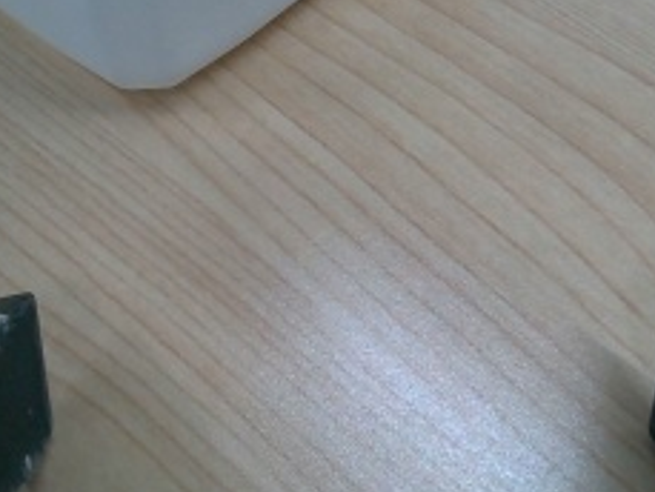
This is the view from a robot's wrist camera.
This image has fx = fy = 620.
**Question:** Give me the range from the camera to the spot at pixel 573,201.
Options: 4.6 inches | 7.6 inches
**Answer:** 4.6 inches

**Question:** Tell me the distance between the camera and the spot at pixel 70,344.
Options: 3.9 inches | 2.0 inches
**Answer:** 3.9 inches

**Question:** Is it the spot at pixel 12,64 or the spot at pixel 72,281 that's farther from the camera?
Options: the spot at pixel 12,64 | the spot at pixel 72,281
**Answer:** the spot at pixel 12,64

**Question:** what is distance of the spot at pixel 75,184 to the camera
Options: 2.3 inches | 6.3 inches | 3.2 inches | 4.5 inches
**Answer:** 4.5 inches

**Question:** Looking at this photo, what's the depth of the spot at pixel 338,95?
Options: 3.3 inches | 5.0 inches
**Answer:** 5.0 inches

**Question:** Camera distance of the spot at pixel 78,92?
Options: 2.2 inches | 5.0 inches | 3.3 inches
**Answer:** 5.0 inches

**Question:** How far does the spot at pixel 78,92 sit from the spot at pixel 12,64?
Options: 1.4 inches | 2.8 inches | 0.7 inches
**Answer:** 0.7 inches

**Question:** Roughly how far is the spot at pixel 70,344 from the spot at pixel 72,281 in the actual scene?
**Answer:** 0.5 inches.

